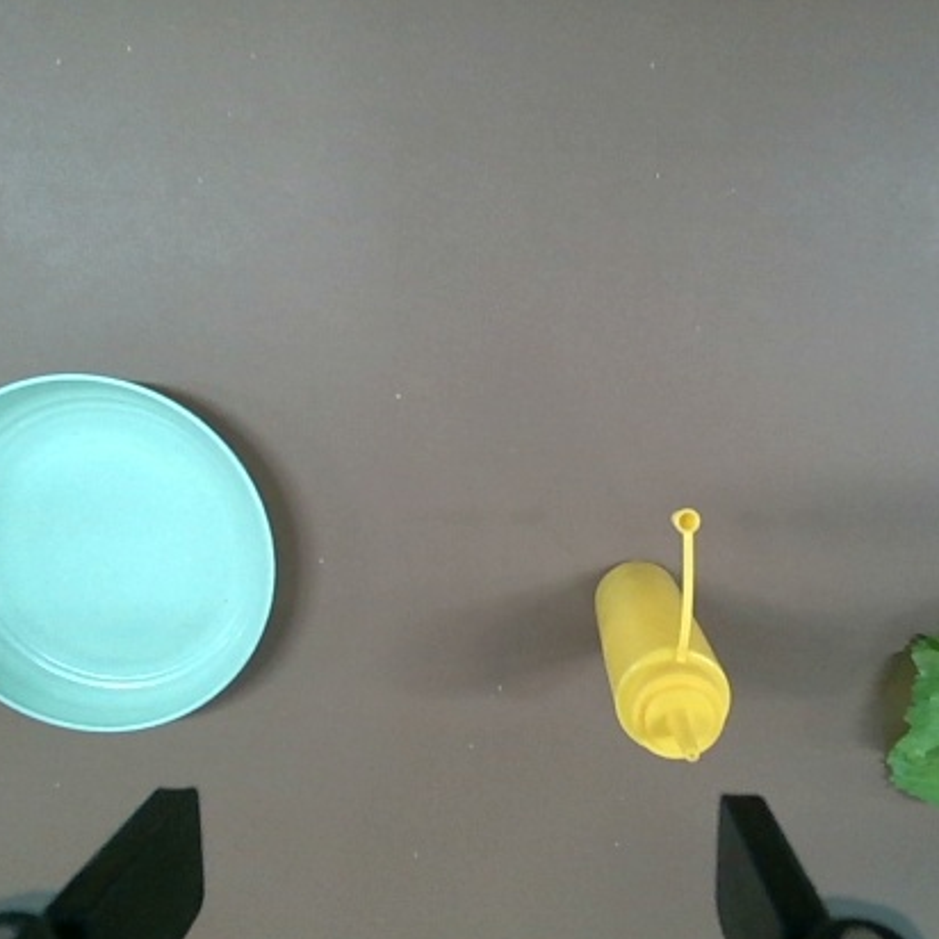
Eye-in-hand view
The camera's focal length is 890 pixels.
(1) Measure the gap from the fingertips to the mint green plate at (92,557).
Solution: 40.2cm
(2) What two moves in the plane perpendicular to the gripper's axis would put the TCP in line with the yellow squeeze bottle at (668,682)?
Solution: right 7.0cm, down 3.8cm
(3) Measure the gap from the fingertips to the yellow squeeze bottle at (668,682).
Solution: 20.2cm
